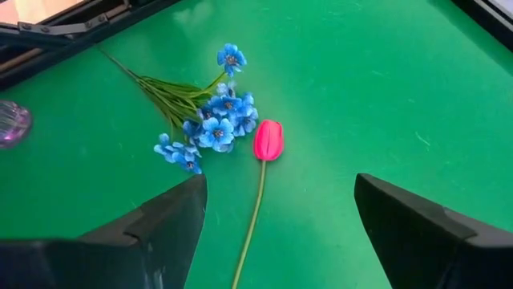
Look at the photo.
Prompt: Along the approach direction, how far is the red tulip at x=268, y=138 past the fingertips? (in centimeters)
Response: 18.2 centimeters or so.

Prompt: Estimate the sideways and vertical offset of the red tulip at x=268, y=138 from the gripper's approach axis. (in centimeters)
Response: Move the gripper 0.5 centimeters to the right and 4.4 centimeters down.

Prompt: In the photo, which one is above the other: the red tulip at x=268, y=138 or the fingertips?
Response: The red tulip at x=268, y=138 appears above the fingertips in the photo.

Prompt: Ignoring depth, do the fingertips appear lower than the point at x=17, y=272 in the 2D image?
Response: No.

